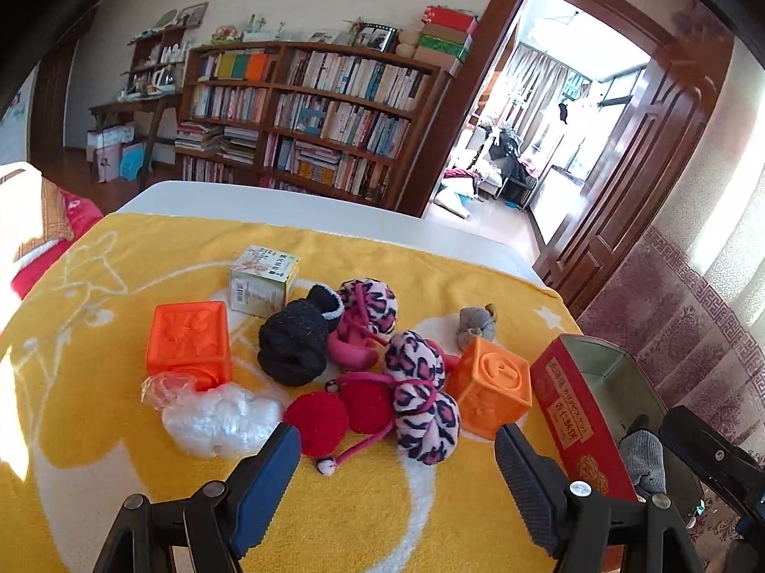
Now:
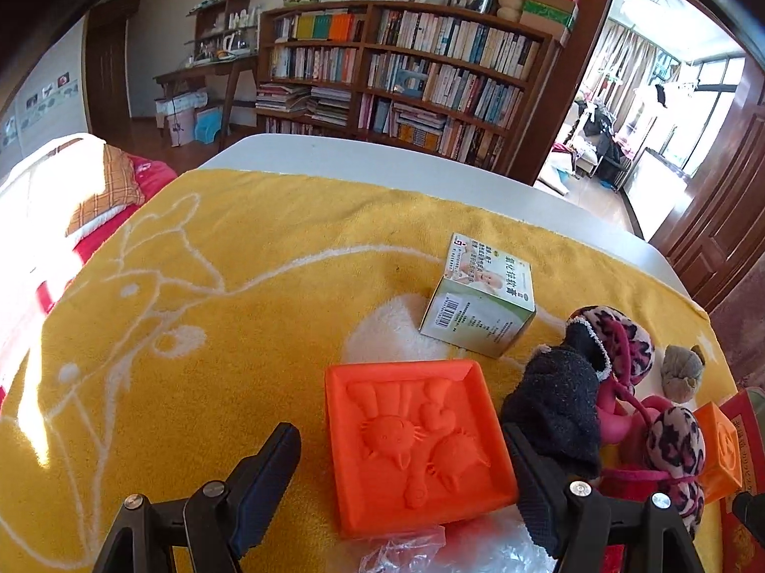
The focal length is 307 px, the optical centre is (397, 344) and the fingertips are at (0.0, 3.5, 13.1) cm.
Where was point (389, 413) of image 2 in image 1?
[177, 323]
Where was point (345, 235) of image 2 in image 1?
[201, 256]
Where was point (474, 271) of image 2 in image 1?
[251, 264]
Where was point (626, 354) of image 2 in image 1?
[361, 302]
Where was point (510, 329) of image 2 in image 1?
[277, 297]
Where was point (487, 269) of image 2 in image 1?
[261, 262]
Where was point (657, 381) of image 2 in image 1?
[450, 335]
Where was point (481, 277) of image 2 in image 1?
[254, 267]
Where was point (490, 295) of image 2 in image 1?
[256, 276]
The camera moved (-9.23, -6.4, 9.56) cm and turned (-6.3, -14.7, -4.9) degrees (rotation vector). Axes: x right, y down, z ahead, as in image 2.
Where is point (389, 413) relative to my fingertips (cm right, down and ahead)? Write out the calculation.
Match in image 1: (177, 323)
Lens distortion: too large to triangulate
Estimated depth: about 9.1 cm
Right of the camera = (x - centre x) * depth / focal length = (389 - 397) * 9.1 / 307 = -0.2 cm
Down from the camera = (y - centre y) * depth / focal length = (413 - 344) * 9.1 / 307 = 2.0 cm
Offset = (right, down, depth) - fingertips = (-0.2, 2.0, 9.1) - (0.0, 3.5, 13.1) = (-0.2, -1.5, -4.0) cm
Is that point where the fingertips would close? no
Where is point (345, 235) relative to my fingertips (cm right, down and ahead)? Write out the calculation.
Match in image 1: (201, 256)
Lens distortion: too large to triangulate
Estimated depth: about 21.9 cm
Right of the camera: about -3.9 cm
Down from the camera: about -8.3 cm
Offset = (right, down, depth) - fingertips = (-3.9, -8.3, 21.9) - (0.0, 3.5, 13.1) = (-3.9, -11.8, 8.8) cm
Is that point where the fingertips would close? no
